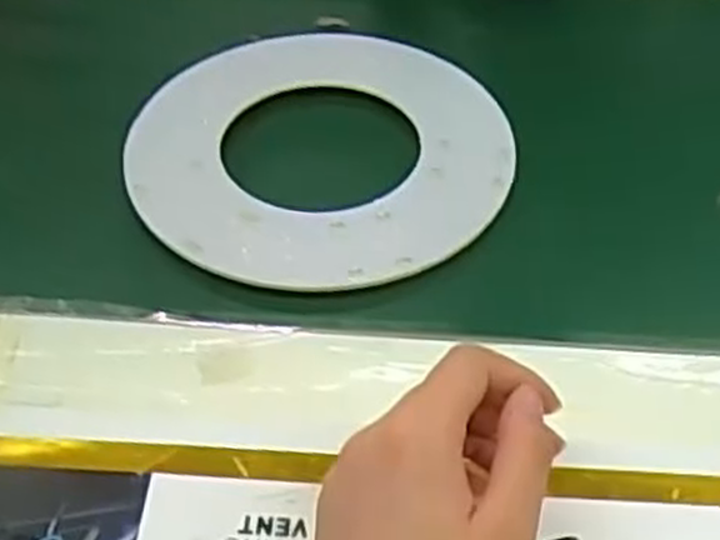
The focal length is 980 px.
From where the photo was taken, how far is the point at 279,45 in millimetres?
548

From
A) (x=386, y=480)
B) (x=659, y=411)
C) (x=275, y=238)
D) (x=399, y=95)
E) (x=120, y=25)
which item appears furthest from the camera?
(x=120, y=25)

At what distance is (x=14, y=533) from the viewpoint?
1.178ft

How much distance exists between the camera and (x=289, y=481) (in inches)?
14.76

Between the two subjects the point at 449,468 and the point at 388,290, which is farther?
the point at 388,290

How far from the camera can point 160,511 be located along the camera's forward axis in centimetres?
36.5

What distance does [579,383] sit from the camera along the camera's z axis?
40.1cm

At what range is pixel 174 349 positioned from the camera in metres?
0.41

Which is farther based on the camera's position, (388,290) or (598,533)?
(388,290)

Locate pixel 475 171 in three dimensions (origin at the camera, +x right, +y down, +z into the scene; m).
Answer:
(0.057, -0.049, 0.488)

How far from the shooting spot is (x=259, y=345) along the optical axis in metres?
0.42

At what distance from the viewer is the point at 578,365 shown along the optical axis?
1.338 feet

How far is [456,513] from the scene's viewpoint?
11.47 inches

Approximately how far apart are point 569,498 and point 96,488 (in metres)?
0.18

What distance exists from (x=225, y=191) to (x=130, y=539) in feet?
0.60

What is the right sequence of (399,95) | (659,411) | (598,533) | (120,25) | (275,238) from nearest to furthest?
(598,533)
(659,411)
(275,238)
(399,95)
(120,25)

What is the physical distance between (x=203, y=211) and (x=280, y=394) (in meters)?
0.11

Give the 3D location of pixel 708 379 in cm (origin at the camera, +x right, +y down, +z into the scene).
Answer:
(14.4, 4.5, 40.6)

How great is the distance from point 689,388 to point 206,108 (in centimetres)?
27.5

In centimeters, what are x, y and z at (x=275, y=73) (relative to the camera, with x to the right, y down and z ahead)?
(-4.5, -10.6, 53.1)

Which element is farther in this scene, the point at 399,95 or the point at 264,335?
the point at 399,95

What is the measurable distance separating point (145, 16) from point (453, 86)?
0.697ft

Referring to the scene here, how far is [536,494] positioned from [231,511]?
0.394 feet
